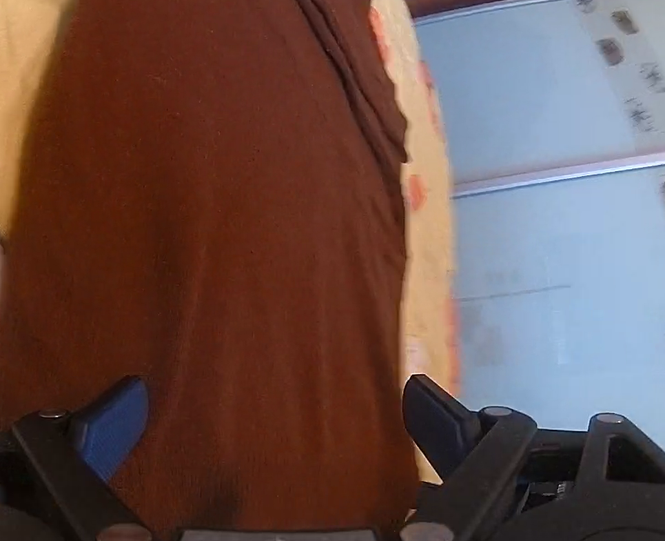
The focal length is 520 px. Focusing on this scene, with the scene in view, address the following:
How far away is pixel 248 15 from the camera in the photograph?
257 millimetres

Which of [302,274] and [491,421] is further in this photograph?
[302,274]

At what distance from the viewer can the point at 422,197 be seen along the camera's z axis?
2.379 feet

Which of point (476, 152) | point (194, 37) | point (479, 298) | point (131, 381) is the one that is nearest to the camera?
point (131, 381)

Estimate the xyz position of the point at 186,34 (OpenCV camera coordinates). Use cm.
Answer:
(-6.1, -10.2, 19.9)

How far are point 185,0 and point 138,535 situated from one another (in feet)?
0.698

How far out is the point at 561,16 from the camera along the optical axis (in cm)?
145.5

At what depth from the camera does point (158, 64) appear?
179 millimetres

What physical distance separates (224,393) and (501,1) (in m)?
1.812

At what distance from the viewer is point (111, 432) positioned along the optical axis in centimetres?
10.8

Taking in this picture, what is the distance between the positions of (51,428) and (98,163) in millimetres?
90

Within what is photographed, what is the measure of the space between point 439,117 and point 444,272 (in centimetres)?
42.5

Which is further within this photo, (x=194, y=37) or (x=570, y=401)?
(x=570, y=401)

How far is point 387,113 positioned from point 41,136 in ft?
1.489

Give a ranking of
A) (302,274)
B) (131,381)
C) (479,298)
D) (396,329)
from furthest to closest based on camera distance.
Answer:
(479,298) → (396,329) → (302,274) → (131,381)

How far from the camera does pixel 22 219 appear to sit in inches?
4.67

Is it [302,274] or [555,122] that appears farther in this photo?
[555,122]

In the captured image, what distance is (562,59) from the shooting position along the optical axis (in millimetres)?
1385

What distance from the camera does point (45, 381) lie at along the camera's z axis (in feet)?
0.394

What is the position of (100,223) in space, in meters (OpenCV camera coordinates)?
(-0.070, -0.014, 0.146)

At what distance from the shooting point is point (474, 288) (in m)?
1.189

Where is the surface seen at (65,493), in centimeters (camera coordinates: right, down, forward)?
(-4.0, 3.4, 6.6)

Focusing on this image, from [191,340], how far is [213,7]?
0.520 feet
